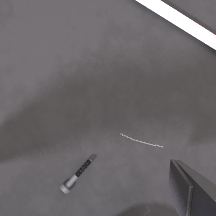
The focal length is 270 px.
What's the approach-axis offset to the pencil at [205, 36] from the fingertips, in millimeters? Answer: 49
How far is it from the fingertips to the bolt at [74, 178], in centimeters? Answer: 2.4
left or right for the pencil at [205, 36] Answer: right
